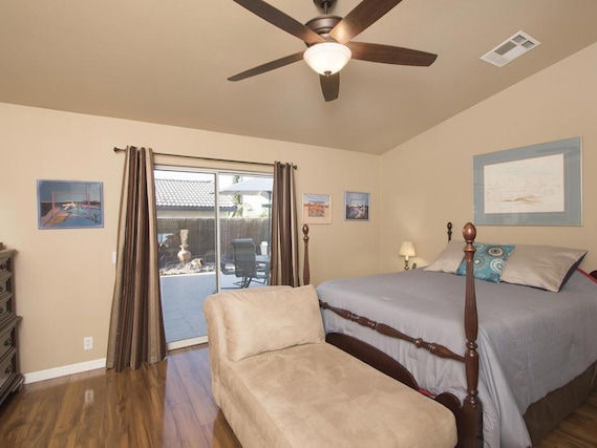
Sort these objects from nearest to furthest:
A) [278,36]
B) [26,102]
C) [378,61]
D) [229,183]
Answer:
1. [378,61]
2. [278,36]
3. [26,102]
4. [229,183]

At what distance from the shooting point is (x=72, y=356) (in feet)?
9.70

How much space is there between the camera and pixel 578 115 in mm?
2747

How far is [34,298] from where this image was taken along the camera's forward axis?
9.26 ft

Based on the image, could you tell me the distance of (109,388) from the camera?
2.64 m

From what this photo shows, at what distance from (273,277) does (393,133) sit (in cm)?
240

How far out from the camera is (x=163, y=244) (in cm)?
346

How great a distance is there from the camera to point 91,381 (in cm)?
278

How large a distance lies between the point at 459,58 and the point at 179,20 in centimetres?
222

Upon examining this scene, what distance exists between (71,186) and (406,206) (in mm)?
3832

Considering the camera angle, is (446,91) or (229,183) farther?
(229,183)

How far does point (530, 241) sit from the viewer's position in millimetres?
3103

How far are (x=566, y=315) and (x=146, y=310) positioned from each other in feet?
11.1

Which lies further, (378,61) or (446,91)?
(446,91)

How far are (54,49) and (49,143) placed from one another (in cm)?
96

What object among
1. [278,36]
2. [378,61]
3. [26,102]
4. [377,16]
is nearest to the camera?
[377,16]

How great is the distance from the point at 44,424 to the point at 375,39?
3.55 meters

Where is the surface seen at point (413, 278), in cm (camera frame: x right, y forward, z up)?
(107, 292, -50)

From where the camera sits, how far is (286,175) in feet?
12.9

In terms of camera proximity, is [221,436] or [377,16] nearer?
[377,16]

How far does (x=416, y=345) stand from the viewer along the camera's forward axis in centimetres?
175

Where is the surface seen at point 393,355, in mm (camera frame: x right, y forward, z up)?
(582, 1913, -795)

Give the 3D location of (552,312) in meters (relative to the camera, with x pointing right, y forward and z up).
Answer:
(1.56, 1.90, -0.54)
